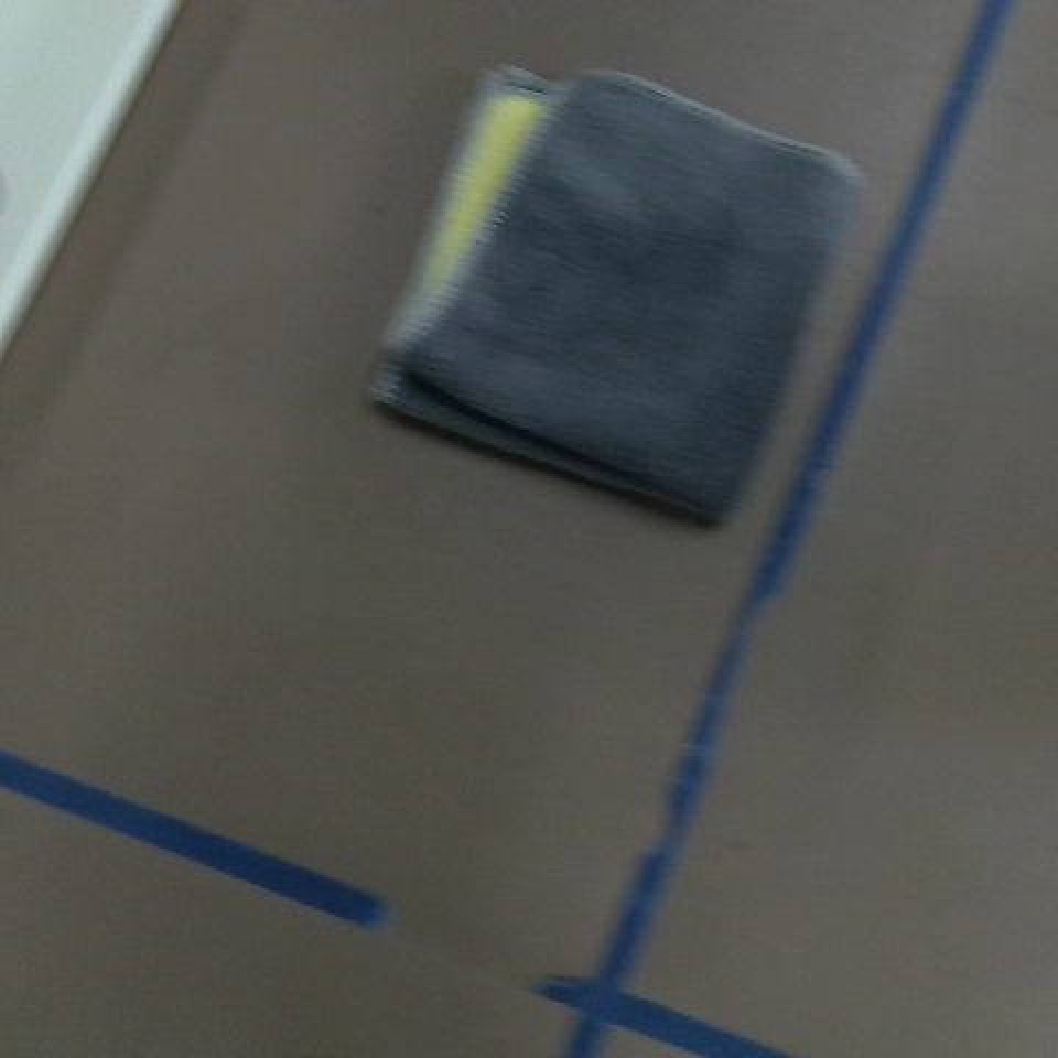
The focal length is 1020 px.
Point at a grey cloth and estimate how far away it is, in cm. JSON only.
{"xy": [618, 289], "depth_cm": 32.0}
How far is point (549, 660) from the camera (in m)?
0.319
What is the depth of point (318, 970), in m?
0.304
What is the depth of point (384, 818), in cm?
31.0
